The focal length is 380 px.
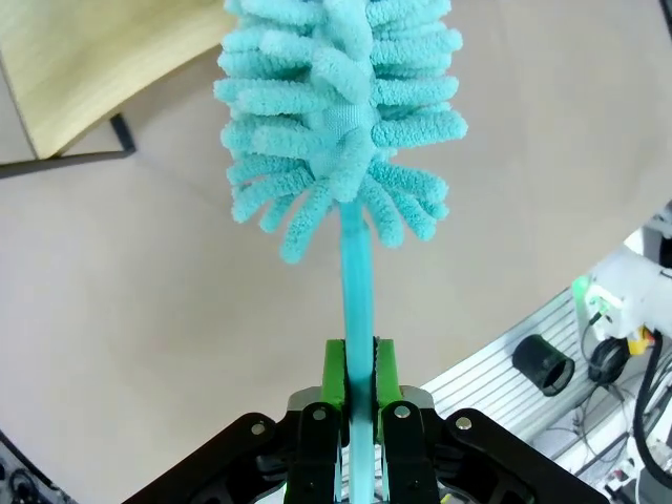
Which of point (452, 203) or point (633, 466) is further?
point (633, 466)

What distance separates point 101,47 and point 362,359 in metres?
0.184

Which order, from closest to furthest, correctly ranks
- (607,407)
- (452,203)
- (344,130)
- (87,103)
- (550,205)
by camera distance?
(344,130)
(87,103)
(452,203)
(550,205)
(607,407)

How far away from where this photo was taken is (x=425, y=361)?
1.425ft

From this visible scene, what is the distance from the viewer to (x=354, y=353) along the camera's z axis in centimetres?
12.5

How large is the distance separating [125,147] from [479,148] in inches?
13.62

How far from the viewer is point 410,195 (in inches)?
4.71

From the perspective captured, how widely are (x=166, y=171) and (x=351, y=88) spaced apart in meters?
0.272

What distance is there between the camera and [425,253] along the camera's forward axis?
391 mm

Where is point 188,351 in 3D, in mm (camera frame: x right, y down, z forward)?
(-154, 97, 368)

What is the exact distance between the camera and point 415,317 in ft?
1.351

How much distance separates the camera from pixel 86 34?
0.135 m

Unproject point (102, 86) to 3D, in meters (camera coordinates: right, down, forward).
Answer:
(-0.113, -0.082, 0.146)

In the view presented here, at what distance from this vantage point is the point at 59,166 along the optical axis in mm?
165

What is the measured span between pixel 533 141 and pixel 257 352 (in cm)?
38.3

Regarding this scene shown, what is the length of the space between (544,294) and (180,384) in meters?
0.458

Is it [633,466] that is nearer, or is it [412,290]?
[412,290]

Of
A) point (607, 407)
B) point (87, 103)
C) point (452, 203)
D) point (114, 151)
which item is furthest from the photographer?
point (607, 407)

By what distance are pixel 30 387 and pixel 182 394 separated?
20.7cm

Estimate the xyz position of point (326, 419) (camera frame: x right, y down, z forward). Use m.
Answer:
(-0.003, 0.046, 0.102)

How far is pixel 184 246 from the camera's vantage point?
13.22 inches

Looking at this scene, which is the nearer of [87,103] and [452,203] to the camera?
[87,103]

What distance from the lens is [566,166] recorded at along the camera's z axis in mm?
399
